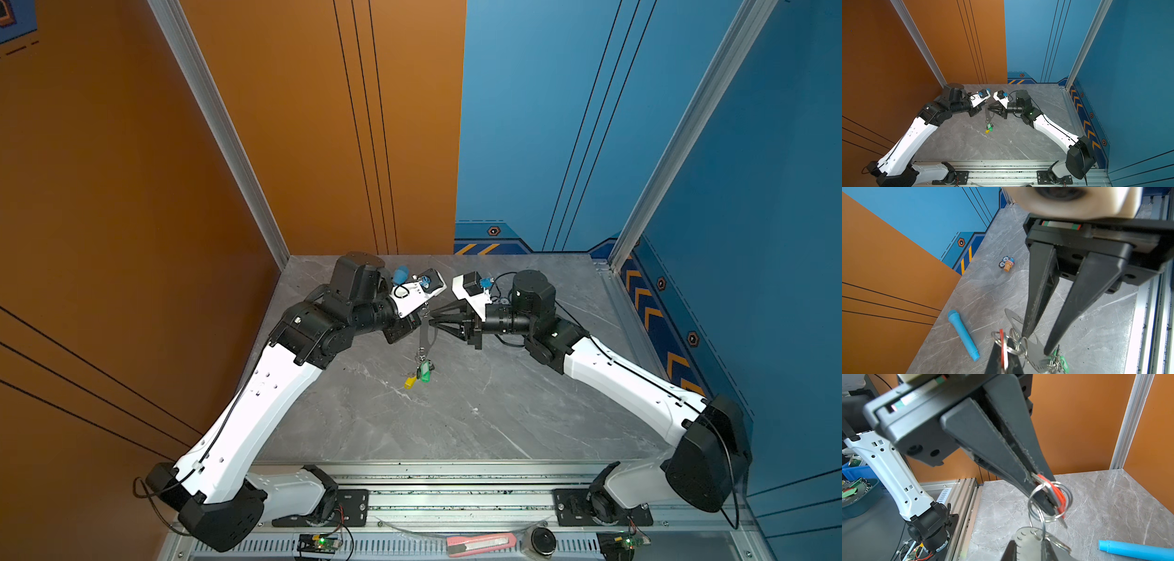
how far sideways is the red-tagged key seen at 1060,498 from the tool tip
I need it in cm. right: 1.9
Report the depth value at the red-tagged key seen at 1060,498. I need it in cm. 7.8
